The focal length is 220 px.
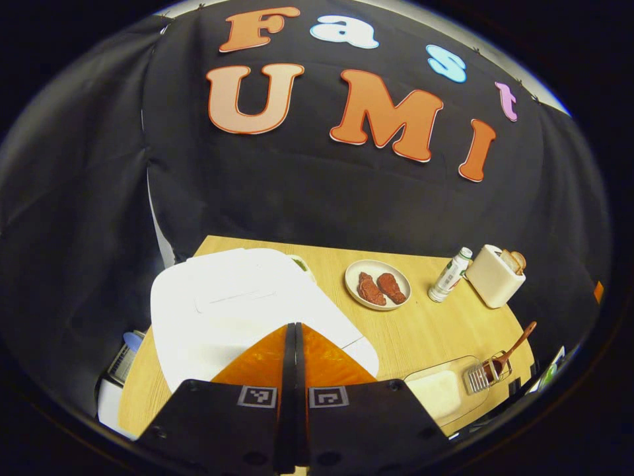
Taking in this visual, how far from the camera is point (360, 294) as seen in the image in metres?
0.52

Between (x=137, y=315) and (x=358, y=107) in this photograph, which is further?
(x=137, y=315)

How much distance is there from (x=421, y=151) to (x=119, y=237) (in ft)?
3.58

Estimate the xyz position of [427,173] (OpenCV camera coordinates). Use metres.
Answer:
(0.396, -0.255, 0.642)

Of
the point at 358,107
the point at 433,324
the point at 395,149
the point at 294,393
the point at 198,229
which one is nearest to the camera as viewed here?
the point at 294,393

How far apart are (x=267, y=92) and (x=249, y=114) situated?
9.9cm

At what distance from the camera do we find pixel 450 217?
2.452 ft

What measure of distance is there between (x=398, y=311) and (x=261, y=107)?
0.77m

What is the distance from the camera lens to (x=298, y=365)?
90mm

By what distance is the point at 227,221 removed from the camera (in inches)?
30.48

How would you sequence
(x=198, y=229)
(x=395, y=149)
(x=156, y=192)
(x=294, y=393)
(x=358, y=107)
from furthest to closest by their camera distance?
(x=198, y=229) → (x=156, y=192) → (x=395, y=149) → (x=358, y=107) → (x=294, y=393)

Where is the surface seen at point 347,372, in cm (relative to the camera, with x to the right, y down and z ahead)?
(1.7, 7.5, 8.4)

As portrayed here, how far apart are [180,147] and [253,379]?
2.677 feet

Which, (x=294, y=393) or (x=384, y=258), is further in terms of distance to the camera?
(x=384, y=258)

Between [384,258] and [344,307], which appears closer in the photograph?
[344,307]

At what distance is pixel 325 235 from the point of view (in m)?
0.80

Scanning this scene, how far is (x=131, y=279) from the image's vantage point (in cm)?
57.1

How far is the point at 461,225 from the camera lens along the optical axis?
2.529ft

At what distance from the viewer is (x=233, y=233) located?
0.81 m

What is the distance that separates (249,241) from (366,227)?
1.401 ft

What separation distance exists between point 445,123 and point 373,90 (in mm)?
281

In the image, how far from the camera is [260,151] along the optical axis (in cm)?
60.8

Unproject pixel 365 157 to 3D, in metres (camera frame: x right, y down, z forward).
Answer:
(0.159, -0.288, 0.617)
